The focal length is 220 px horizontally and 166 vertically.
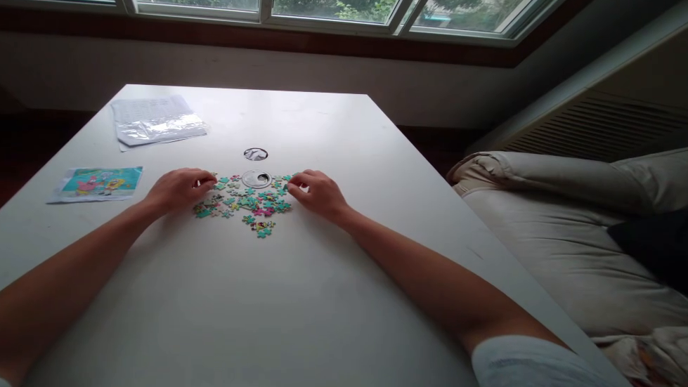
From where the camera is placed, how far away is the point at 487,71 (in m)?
1.735

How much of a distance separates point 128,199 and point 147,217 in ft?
0.469

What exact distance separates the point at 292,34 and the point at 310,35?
4.02 inches

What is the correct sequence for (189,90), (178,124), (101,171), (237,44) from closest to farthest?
(101,171)
(178,124)
(189,90)
(237,44)

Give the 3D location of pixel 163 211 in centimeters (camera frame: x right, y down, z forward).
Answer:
(-27.4, 4.4, 28.3)

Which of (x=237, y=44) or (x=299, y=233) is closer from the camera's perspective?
(x=299, y=233)

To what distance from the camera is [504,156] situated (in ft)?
4.569

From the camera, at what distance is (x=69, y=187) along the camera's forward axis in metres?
0.285

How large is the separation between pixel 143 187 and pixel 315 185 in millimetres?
348

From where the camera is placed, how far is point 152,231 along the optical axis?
1.004 feet

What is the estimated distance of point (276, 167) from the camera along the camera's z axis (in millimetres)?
492

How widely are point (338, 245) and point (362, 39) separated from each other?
1.498 m

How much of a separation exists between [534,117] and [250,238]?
2.171 m

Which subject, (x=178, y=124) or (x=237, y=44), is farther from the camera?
(x=237, y=44)

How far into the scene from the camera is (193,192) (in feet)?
1.076

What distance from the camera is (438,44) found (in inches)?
55.53

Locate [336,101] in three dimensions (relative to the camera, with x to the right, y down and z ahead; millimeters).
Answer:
(-19, -439, 786)

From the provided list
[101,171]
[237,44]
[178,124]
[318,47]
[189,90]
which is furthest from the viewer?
[318,47]

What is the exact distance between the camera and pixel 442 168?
2.163m

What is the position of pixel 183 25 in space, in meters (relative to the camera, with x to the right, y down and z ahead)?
(-0.781, -1.161, 0.800)

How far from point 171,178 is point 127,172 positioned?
0.597ft

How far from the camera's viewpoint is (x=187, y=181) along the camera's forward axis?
12.14 inches
